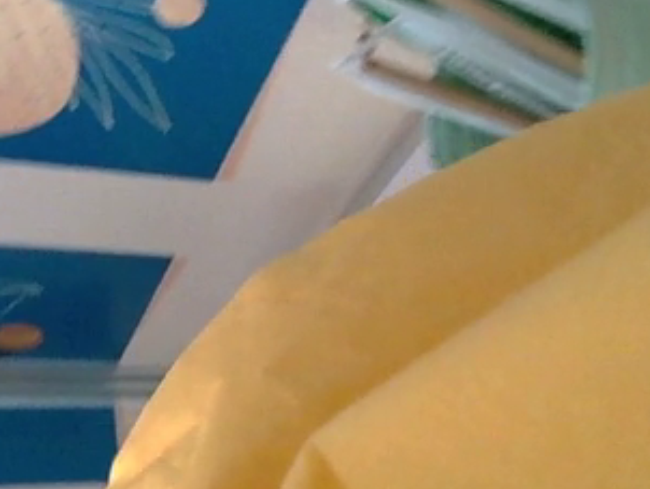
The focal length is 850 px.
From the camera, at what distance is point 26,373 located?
98.9 centimetres

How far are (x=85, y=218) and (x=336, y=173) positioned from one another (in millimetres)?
236

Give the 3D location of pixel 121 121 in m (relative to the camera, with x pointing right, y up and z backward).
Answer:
(-0.163, 0.098, -0.669)

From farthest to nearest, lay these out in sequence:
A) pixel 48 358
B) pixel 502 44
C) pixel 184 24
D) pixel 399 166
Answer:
pixel 48 358 > pixel 399 166 > pixel 184 24 > pixel 502 44

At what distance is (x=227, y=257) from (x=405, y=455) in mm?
823

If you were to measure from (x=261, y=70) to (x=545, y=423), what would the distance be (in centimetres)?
62.1

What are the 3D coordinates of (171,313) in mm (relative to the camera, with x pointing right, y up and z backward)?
(-177, -79, -955)

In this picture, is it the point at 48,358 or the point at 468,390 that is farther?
the point at 48,358

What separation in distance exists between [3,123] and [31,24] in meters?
0.105

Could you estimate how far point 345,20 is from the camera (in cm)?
63.2

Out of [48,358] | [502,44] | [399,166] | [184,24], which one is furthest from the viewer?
[48,358]

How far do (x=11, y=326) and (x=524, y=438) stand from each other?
36.39 inches

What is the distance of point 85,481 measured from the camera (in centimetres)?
97.3

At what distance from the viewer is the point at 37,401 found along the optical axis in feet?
3.262

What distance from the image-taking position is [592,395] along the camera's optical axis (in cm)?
5.6

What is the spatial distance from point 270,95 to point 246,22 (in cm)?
8.1

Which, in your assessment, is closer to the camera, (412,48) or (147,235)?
(412,48)

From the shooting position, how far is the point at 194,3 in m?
0.587

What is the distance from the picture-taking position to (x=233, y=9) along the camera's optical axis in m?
0.599

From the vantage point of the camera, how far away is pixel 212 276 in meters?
0.902

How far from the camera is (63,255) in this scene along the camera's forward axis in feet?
2.665

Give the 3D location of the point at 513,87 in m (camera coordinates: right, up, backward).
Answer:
(0.082, 0.069, -0.390)

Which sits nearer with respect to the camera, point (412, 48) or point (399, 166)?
point (412, 48)
